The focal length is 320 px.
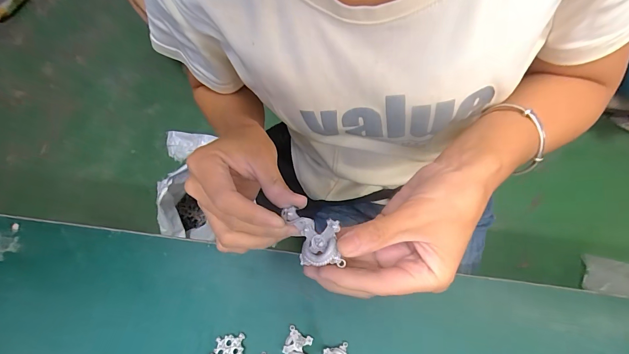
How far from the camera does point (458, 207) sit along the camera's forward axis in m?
0.197

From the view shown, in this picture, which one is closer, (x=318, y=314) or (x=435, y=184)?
(x=435, y=184)

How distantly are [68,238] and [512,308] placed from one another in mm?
539

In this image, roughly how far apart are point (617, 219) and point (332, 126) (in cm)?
135.1

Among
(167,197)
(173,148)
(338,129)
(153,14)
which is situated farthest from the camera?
(173,148)

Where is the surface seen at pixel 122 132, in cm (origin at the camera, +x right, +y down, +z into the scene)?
(-71.0, -16.5, 116.4)

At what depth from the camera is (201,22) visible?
0.250m

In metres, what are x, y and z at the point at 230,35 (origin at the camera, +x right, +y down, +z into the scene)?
(-0.064, -0.107, 0.240)

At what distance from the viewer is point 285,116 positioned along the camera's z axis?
29.7 cm

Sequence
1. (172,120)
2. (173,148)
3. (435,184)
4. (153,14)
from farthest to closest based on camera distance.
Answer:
(172,120) > (173,148) > (153,14) > (435,184)

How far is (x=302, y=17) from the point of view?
0.229 m

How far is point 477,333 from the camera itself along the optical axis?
1.157ft

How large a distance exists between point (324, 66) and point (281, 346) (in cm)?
30.1

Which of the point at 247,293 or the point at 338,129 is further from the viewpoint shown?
the point at 247,293

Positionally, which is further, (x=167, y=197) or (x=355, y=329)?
(x=167, y=197)

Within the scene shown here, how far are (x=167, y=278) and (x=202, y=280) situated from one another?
0.152ft

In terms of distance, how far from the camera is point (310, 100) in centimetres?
26.2

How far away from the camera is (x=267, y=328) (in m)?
0.357

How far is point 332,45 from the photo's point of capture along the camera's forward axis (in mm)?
237

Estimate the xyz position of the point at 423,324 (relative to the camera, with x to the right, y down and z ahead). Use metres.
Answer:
(0.124, 0.167, 0.359)

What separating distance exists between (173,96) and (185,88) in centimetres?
6.0

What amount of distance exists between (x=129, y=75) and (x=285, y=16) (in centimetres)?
132.7

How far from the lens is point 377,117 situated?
0.264 m
